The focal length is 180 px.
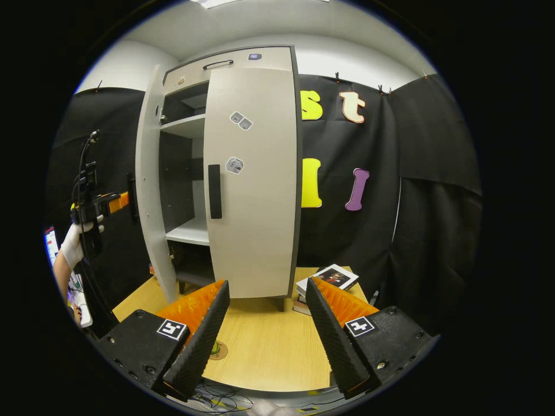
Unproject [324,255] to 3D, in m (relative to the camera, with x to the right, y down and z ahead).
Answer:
(0.332, 0.366, 1.156)

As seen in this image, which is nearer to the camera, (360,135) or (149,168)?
(149,168)

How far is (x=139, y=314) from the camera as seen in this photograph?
0.175ft

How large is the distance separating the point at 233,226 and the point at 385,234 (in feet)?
3.591

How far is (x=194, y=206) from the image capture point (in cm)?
79.5

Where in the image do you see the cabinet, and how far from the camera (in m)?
(224, 174), 0.468 m

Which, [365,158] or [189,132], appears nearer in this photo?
[189,132]

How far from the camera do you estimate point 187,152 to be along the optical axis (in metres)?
0.689

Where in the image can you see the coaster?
[222,351]

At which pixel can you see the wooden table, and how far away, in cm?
(267, 346), 38.8 cm

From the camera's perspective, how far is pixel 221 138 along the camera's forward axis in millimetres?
444

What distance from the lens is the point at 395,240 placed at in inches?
41.08

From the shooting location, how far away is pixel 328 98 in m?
0.883

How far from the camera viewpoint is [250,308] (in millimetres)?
599

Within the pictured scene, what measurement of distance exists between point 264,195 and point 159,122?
0.512 m

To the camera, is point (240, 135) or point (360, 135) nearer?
point (240, 135)

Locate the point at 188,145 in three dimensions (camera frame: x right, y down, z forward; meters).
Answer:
(-0.401, -0.340, 0.687)

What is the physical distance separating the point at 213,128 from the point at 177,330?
0.529m

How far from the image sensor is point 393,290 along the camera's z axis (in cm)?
94.3

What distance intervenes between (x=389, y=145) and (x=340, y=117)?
0.408 meters
